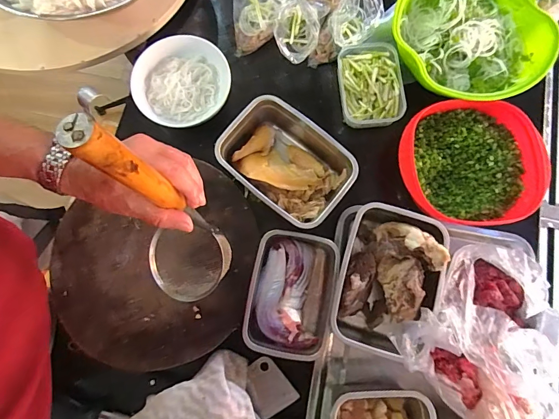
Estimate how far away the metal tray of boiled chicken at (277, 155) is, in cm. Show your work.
Opposite edges: (234, 119), (339, 203)
Real size: about 23.6 cm
Apparent size = sqrt((339 - 234)^2 + (203 - 119)^2) = 134 px
Focal length: about 370 px
Distance from the camera = focal length * real size / apparent size = 370 * 23.6 / 134 = 65.2 cm
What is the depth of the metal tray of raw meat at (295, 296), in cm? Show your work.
Opposite edges: (301, 233), (279, 357)
Real size: about 21.0 cm
Apparent size = sqrt((301 - 279)^2 + (357 - 233)^2) = 126 px
Distance from the camera = focal length * real size / apparent size = 370 * 21.0 / 126 = 61.7 cm
